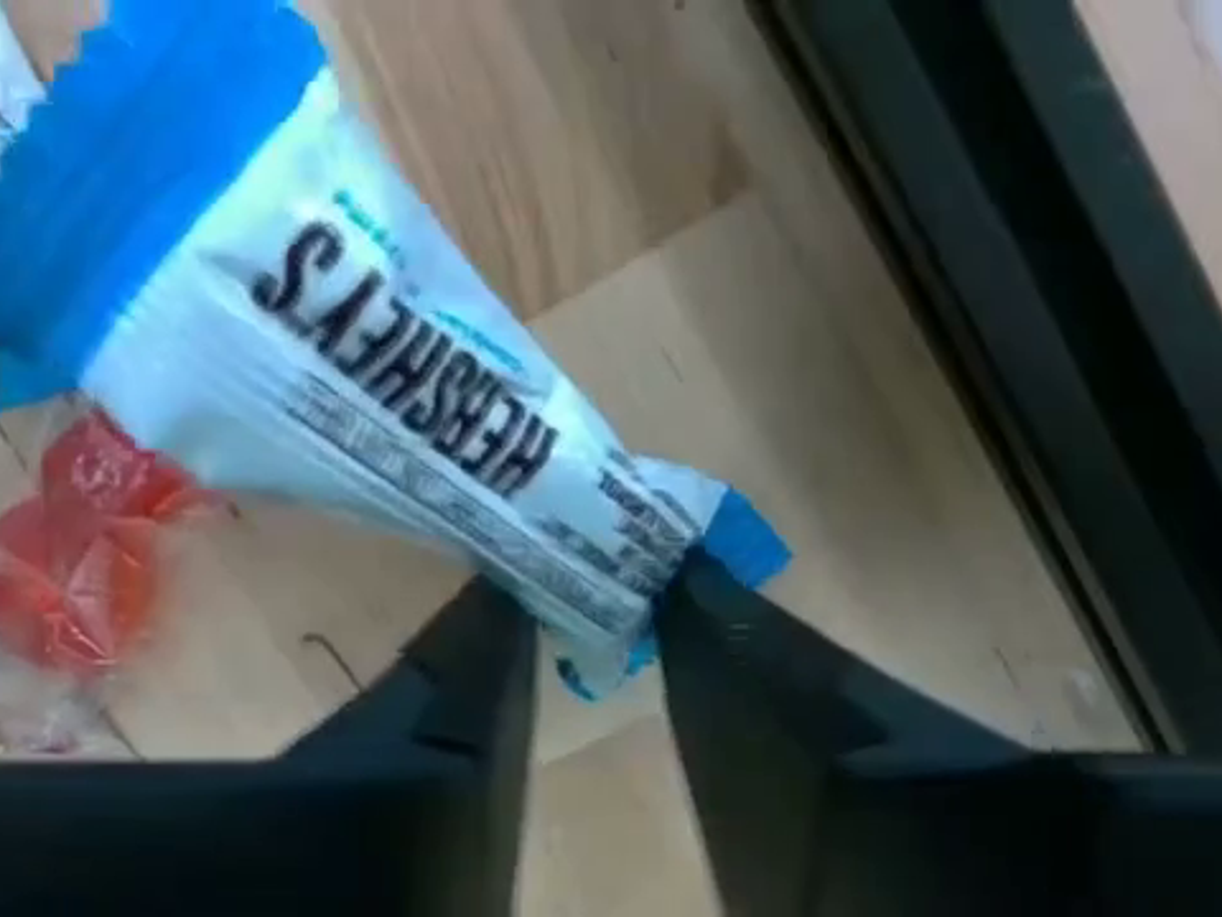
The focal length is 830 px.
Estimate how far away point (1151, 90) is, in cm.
7.9
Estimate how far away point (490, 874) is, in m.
0.066
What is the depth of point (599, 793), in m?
0.116
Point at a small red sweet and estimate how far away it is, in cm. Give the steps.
Position in the image: (72, 561)
Opposite edges: (16, 504), (153, 605)
Apparent span = sqrt((153 - 16)^2 + (605 - 504)^2) = 170 px
Physical span: about 2.3 cm
Depth = focal length * physical span / apparent span = 830 * 2.3 / 170 = 11.2 cm
